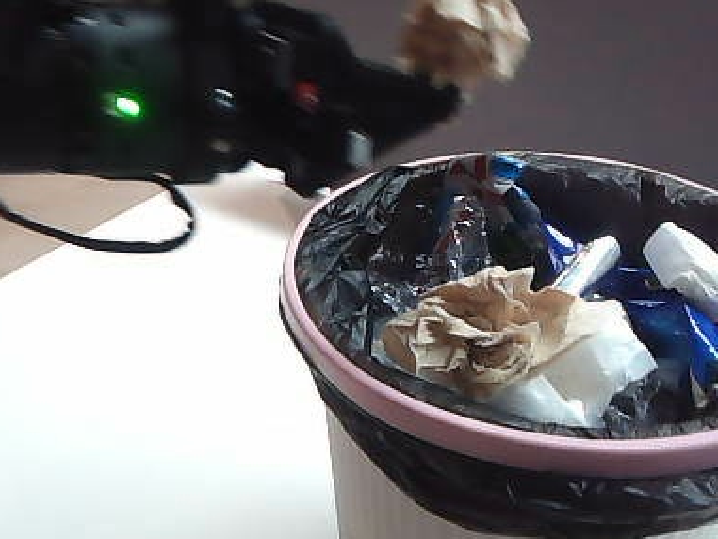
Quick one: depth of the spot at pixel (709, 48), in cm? It's about 70.9cm away.
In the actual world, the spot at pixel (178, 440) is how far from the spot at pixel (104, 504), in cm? Roughly 8.3cm in a straight line.
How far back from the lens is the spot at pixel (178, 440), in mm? Depth: 685mm.
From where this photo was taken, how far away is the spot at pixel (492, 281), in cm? It's 37.3cm away.
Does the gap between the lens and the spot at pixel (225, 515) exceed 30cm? yes
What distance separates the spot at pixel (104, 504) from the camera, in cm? Estimated at 62.6cm.
